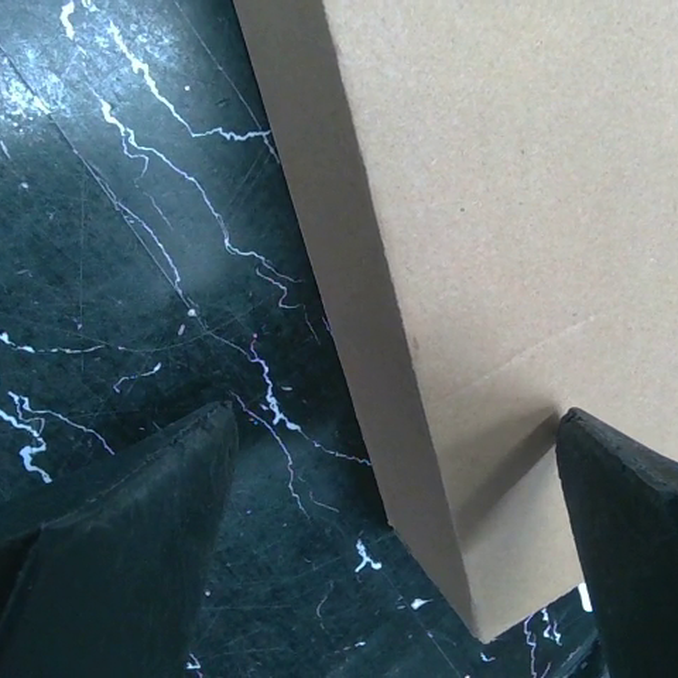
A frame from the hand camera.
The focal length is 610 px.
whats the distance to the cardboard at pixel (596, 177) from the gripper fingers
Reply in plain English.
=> Distance from the fingertips to the cardboard: 7 centimetres.
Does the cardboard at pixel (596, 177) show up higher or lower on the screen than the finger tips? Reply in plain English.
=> The cardboard at pixel (596, 177) is higher in the picture.
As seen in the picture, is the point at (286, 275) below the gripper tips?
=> No.
